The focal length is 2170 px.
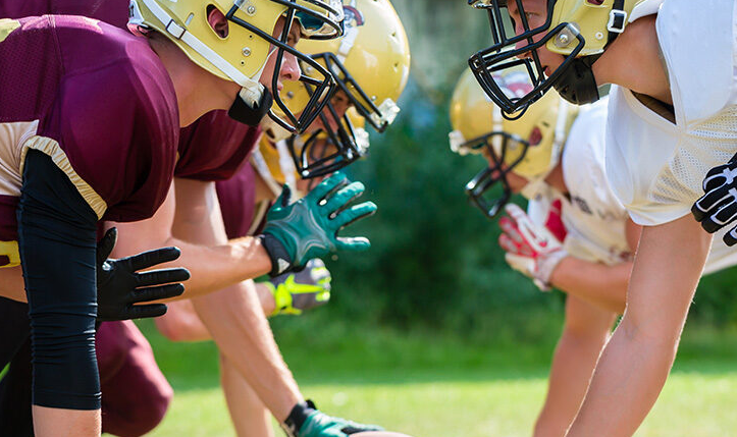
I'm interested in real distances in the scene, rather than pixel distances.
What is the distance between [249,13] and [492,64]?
2.41ft

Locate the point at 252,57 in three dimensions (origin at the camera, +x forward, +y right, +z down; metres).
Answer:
(5.13, -0.27, -0.38)

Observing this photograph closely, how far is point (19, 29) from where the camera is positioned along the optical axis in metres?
4.69

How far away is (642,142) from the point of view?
5.42m

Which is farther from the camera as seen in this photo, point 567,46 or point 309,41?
point 309,41

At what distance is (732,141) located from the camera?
16.8ft

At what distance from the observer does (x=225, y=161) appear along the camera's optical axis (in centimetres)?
643

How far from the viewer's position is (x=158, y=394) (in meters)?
7.21

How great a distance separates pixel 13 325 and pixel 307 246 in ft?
2.85

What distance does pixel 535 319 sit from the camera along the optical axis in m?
20.7

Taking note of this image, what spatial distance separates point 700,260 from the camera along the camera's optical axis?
5.51m

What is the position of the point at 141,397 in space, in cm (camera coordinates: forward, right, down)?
(716, -75, 59)

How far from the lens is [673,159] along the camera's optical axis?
5253 millimetres

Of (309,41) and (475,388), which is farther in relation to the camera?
(475,388)

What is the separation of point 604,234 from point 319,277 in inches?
50.7

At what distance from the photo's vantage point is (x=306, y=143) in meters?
7.30

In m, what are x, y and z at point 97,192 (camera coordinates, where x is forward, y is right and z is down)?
(4.48, -0.56, -0.05)

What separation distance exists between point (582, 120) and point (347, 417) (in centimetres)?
483

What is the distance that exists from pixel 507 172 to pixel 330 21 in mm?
3182

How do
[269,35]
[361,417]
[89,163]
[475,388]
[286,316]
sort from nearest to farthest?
[89,163]
[269,35]
[361,417]
[475,388]
[286,316]

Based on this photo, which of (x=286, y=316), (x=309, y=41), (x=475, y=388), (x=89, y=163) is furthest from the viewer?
(x=286, y=316)

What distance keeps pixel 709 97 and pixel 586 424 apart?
1.03m

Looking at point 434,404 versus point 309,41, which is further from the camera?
point 434,404
